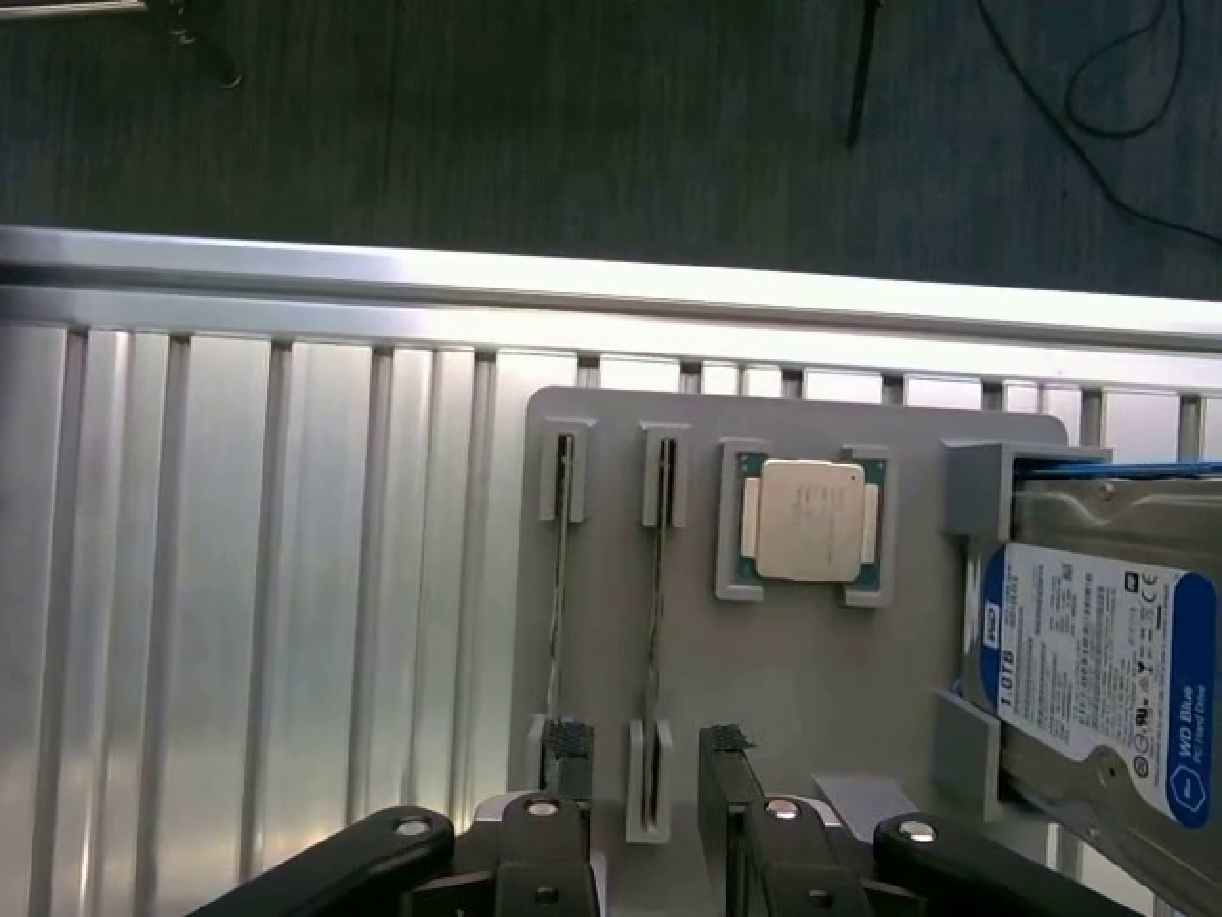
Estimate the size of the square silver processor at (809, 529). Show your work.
True size ≈ 4.3 cm
Edge pixels: (806, 581), (814, 461)
Size in the image = √((814 - 806)² + (581 - 461)²) = 120 px
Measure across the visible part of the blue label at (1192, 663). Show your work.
True size ≈ 5.8 cm
Edge pixels: (1186, 826), (1196, 574)
Size in the image = √((1196 - 1186)² + (826 - 574)²) = 252 px
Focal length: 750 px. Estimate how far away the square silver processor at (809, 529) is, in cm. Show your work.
Distance from the camera = focal length × true size / size in the image = 750 × 4.3 / 120 = 26.9 cm
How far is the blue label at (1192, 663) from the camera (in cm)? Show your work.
Distance from the camera = focal length × true size / size in the image = 750 × 5.8 / 252 = 17.3 cm
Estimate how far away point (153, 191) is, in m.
1.117
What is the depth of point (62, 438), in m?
0.289
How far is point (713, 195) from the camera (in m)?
1.145
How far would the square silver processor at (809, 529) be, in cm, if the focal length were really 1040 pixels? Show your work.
Distance from the camera = focal length × true size / size in the image = 1040 × 4.3 / 120 = 37.3 cm
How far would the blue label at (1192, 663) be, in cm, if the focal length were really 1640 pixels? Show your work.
Distance from the camera = focal length × true size / size in the image = 1640 × 5.8 / 252 = 37.7 cm
